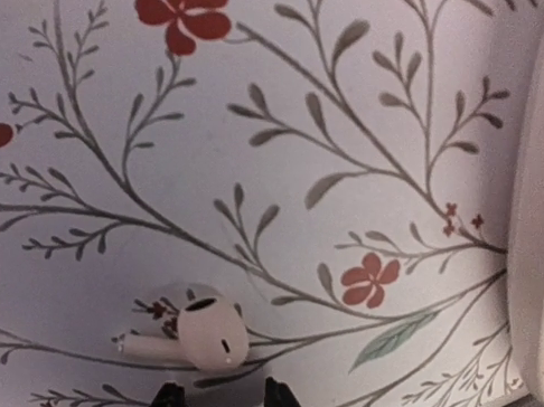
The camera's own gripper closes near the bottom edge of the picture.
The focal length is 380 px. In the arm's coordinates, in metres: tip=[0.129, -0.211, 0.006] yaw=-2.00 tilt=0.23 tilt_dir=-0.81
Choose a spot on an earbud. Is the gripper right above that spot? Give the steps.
Earbud: at (213, 339)
Going straight down, the gripper lands at: (224, 391)
Offset right in the image ≈ -0.004 m
Offset up in the image ≈ 0.025 m
Image right, in the arm's axes = (cos(yaw), sin(yaw)) = (cos(-2.00), sin(-2.00)) = (-0.416, -0.909)
Image up, in the arm's axes = (-sin(yaw), cos(yaw)) = (0.909, -0.416)
Move = offset right * image right + offset up * image up = -0.004 * (-0.416, -0.909) + 0.025 * (0.909, -0.416) = (0.024, -0.007) m
New position = tip + move = (0.129, -0.211) + (0.024, -0.007) = (0.153, -0.218) m
Length of the move = sqrt(0.024^2 + (-0.007)^2) = 0.025 m
Lined up (within 0.02 m)? 0.025 >= 0.02, so no
